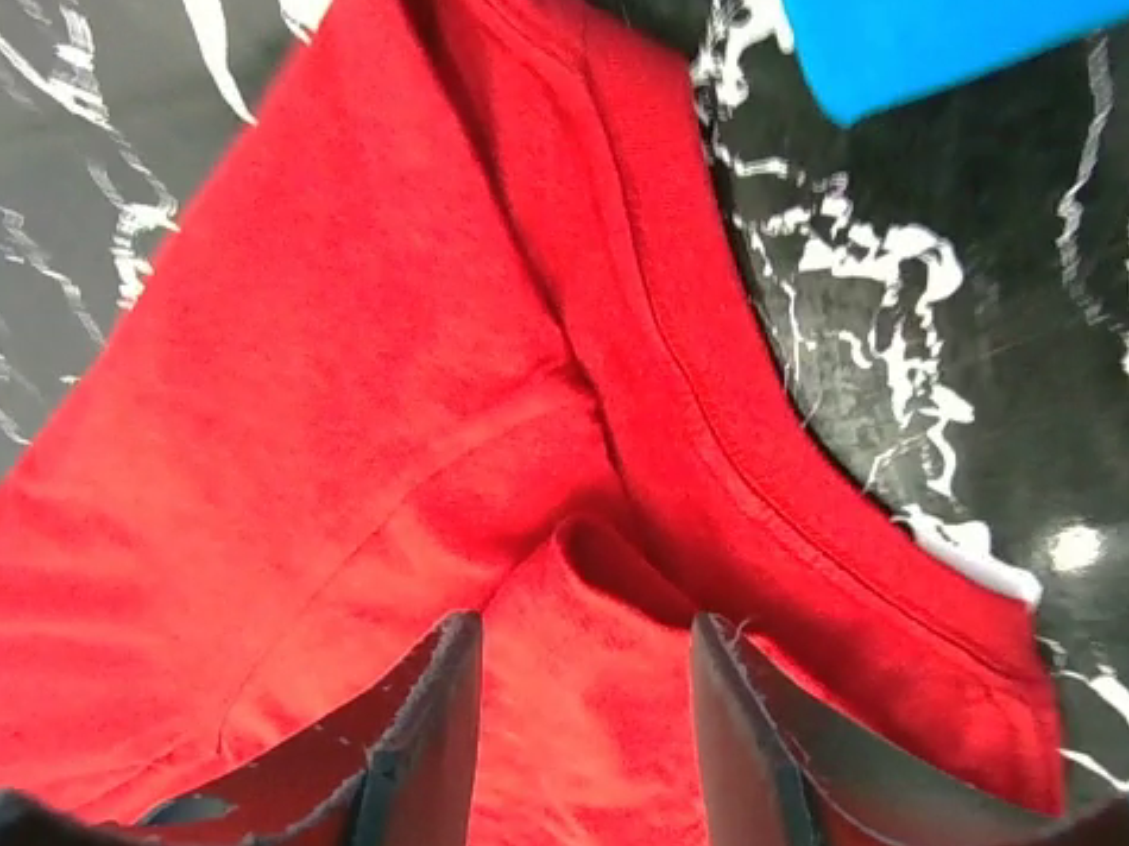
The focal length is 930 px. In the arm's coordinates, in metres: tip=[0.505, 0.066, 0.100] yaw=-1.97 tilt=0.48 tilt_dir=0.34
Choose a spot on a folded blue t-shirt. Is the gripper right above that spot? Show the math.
Folded blue t-shirt: at (1013, 3)
Going straight down, the gripper lands at: (705, 428)
Error right in the image ≈ 0.050 m
Error up in the image ≈ 0.087 m
Image right, in the arm's axes = (cos(yaw), sin(yaw)) = (cos(-1.97), sin(-1.97)) = (-0.389, -0.921)
Image up, in the arm's axes = (-sin(yaw), cos(yaw)) = (0.921, -0.389)
Move = error right * image right + error up * image up = 0.050 * (-0.389, -0.921) + 0.087 * (0.921, -0.389) = (0.061, -0.080) m
Target = tip + move = (0.505, 0.066) + (0.061, -0.080) = (0.566, -0.014) m
Distance to move = sqrt(0.061^2 + (-0.080)^2) = 0.101 m
Lined up (within 0.02 m)? 0.101 >= 0.02, so no
